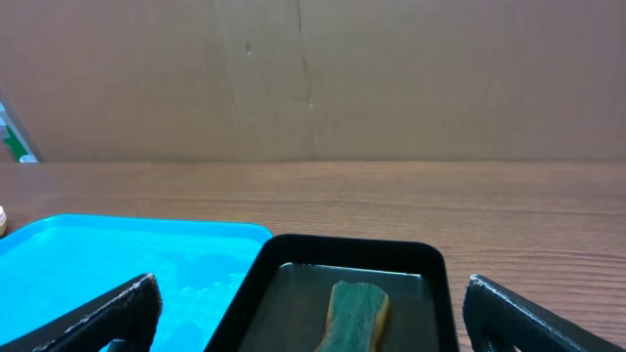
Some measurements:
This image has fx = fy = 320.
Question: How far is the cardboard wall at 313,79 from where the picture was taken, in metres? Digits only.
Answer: 0.580

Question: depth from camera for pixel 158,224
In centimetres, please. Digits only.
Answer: 46.6

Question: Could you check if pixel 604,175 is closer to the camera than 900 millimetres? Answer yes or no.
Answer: Yes.

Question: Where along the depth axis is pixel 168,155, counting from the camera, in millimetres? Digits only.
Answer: 741

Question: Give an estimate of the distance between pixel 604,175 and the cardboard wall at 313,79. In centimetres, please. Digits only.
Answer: 49.3

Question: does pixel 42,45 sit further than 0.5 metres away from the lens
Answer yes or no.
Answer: Yes.

